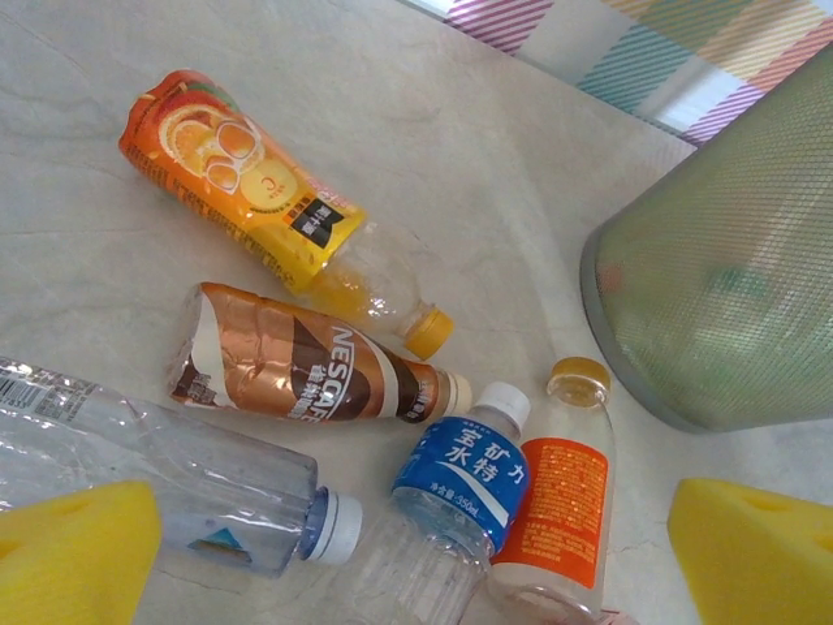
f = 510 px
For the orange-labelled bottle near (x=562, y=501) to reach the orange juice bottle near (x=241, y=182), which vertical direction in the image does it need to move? up
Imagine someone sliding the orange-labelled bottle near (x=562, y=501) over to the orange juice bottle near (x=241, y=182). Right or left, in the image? left
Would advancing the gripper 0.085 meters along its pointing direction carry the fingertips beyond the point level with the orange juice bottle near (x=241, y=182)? no
